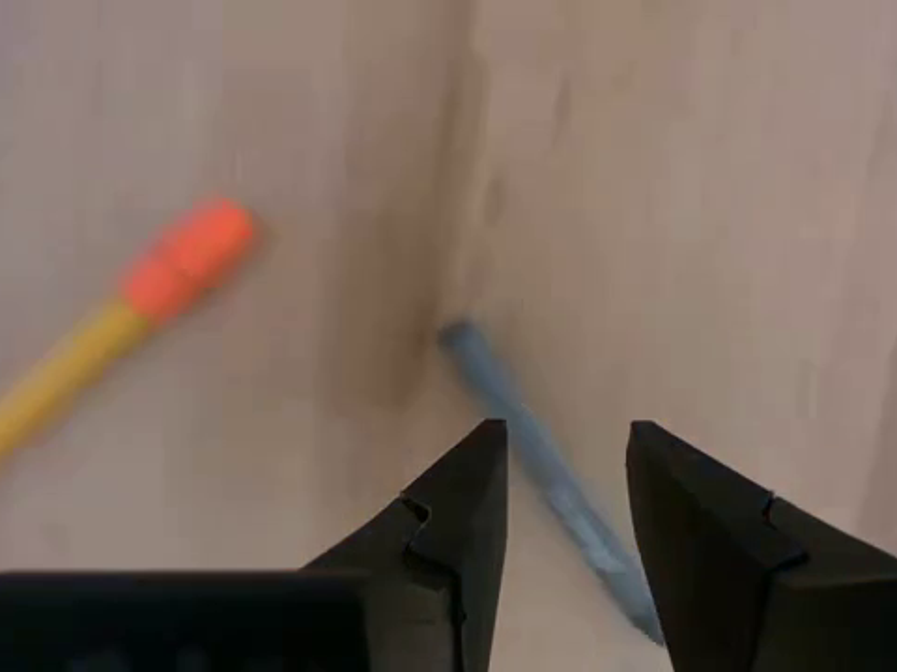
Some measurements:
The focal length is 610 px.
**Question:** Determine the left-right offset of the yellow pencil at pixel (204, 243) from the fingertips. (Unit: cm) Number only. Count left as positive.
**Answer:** 6.6

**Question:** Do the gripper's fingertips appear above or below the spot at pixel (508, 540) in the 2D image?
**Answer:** above

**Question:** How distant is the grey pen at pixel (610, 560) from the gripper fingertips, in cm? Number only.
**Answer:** 3.8

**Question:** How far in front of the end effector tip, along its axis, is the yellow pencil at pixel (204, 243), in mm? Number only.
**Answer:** 10

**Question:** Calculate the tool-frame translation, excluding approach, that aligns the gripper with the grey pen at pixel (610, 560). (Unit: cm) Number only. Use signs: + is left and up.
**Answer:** -1.0, -3.5

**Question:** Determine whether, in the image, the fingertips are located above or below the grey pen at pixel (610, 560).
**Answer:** above

